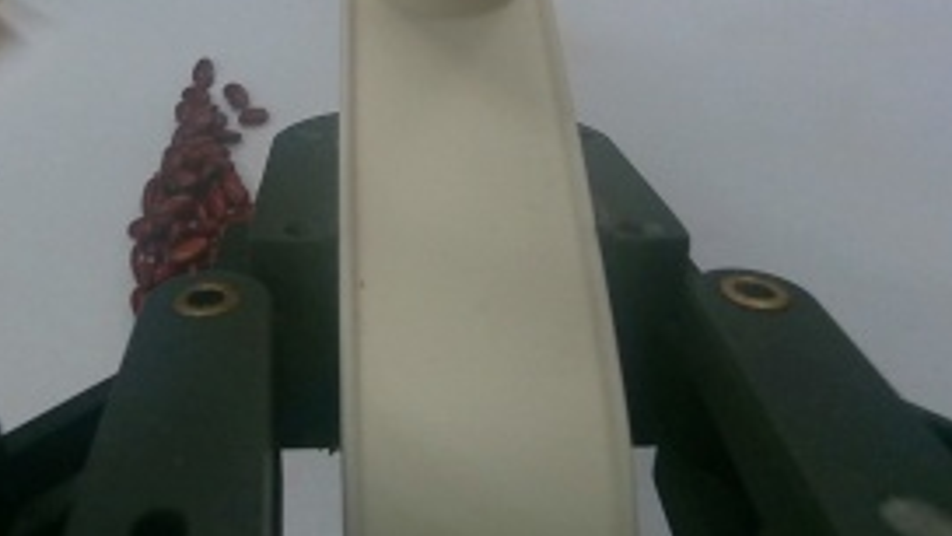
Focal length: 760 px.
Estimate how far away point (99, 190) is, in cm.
29.3
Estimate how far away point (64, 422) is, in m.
0.069
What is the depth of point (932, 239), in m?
0.212
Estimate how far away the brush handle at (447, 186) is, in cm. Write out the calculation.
Real size: about 2.6 cm
Edges: (342, 189), (587, 183)
Size in pixels = sqrt((587 - 342)^2 + (189 - 183)^2) = 245 px
Depth = focal length * real size / size in pixels = 760 * 2.6 / 245 = 8.1 cm
